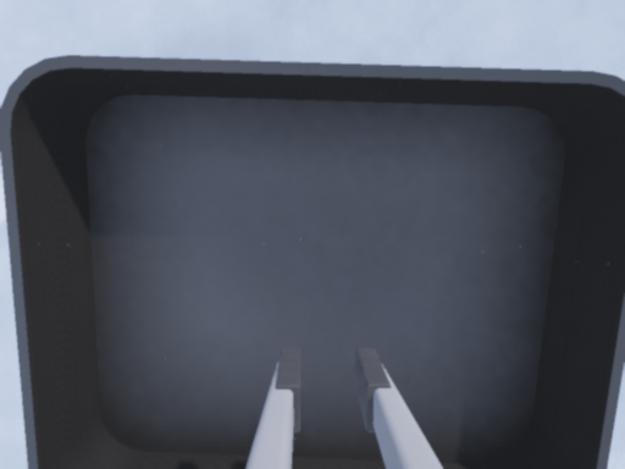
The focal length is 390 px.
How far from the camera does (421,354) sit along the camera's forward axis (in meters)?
0.247

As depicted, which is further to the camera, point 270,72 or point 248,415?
point 248,415

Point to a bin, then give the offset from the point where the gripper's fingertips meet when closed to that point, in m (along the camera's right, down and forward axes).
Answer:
[314,253], offset (-0.006, -0.047, 0.067)

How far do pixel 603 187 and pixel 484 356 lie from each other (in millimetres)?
119

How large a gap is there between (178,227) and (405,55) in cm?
16.8

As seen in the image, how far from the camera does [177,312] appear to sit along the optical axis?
0.244 m

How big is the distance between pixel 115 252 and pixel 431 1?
0.237 m

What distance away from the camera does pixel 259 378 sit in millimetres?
250

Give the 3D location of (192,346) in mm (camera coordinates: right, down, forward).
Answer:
(-77, 71, 248)

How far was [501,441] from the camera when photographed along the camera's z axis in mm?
255

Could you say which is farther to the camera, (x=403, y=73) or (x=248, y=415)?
(x=248, y=415)

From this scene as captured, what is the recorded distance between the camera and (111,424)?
10.11 inches

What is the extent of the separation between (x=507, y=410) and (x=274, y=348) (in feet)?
0.515

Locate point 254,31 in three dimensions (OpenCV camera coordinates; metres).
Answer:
(-0.033, -0.116, 0.222)

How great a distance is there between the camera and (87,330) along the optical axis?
238mm

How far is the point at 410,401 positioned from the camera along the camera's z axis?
25.2 cm

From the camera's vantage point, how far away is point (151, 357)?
9.81 inches

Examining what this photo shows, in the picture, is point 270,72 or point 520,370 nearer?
point 270,72
